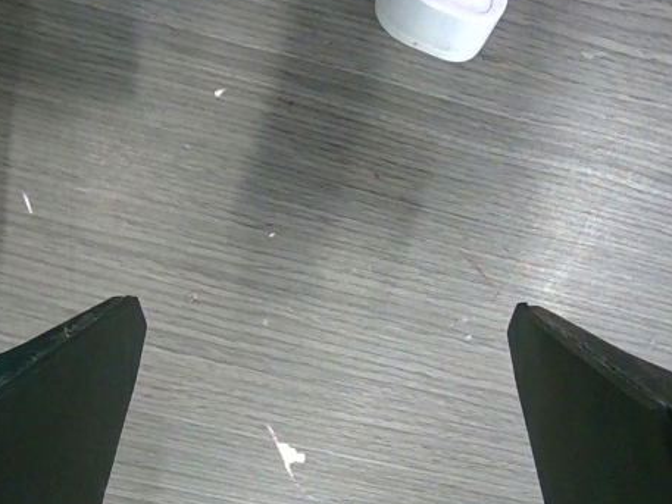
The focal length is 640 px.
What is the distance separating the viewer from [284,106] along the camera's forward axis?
18.3 cm

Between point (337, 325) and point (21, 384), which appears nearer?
point (21, 384)

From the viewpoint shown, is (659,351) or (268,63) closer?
(268,63)

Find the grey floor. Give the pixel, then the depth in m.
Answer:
(327, 253), 0.199 m

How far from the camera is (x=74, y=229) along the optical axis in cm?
19.6

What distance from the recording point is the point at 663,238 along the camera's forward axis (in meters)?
0.197

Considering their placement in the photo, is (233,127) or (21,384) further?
(233,127)

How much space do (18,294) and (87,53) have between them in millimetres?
82

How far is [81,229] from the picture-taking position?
7.73 inches

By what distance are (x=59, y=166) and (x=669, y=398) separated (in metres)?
0.170

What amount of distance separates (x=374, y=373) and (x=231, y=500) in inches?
2.93

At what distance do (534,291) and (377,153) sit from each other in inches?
2.67

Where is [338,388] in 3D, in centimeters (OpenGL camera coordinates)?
(0.1, -4.6, -21.7)

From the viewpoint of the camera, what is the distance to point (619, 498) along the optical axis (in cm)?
9.3

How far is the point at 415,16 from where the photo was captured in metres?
0.146

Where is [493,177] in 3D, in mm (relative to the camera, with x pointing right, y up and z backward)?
(47, 22, -190)

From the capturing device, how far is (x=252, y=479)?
0.231m

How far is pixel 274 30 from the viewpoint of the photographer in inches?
6.90
